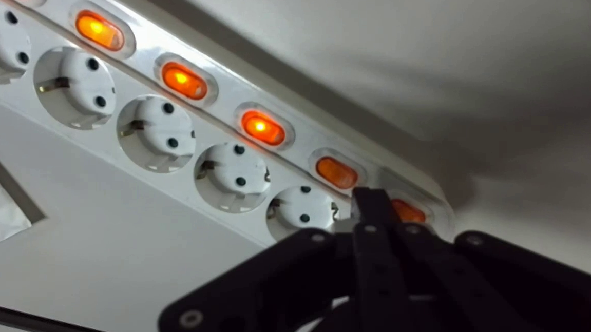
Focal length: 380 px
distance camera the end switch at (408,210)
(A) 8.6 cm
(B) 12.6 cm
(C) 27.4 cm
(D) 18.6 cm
D

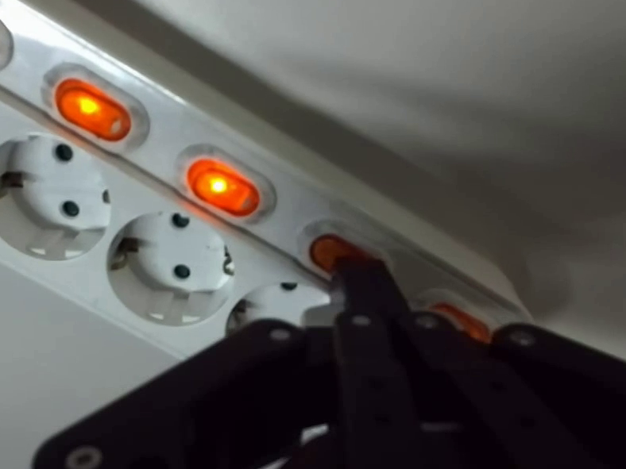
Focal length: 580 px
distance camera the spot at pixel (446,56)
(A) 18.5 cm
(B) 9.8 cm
A

